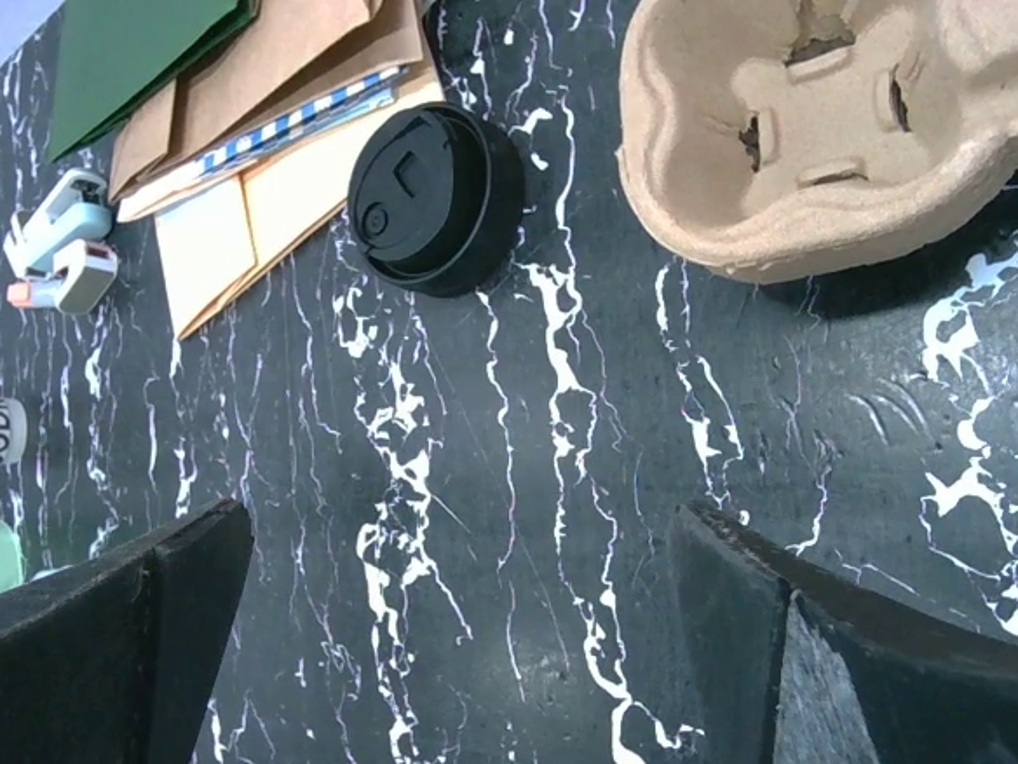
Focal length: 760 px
Query: Is the black lid near (438,170) small enough across to fit a 6 centimetres opening?
Result: Nope.
Query: How far from the camera would you say the black lid near (438,170) is?
Result: 33.7 centimetres.
